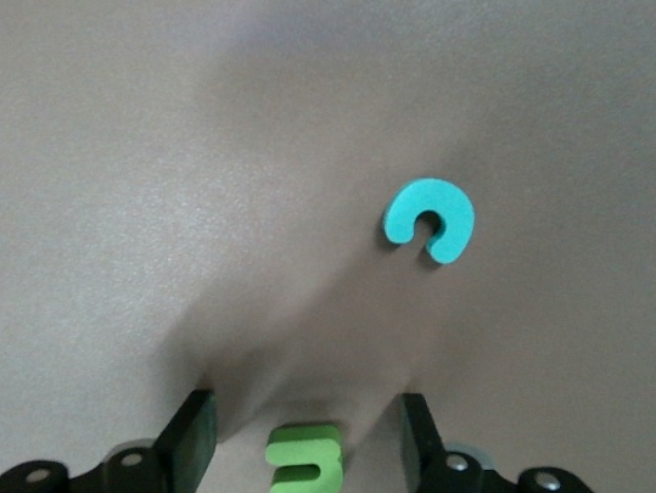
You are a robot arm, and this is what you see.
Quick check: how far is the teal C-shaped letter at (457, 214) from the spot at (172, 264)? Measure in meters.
0.085 m.
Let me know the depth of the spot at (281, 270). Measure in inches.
5.6 in.
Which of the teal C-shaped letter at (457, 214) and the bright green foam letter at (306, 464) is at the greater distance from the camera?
The bright green foam letter.
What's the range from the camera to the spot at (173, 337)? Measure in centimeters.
14.6 cm.
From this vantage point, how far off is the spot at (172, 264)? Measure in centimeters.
14.2 cm.
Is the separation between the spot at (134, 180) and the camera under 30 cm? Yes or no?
Yes.
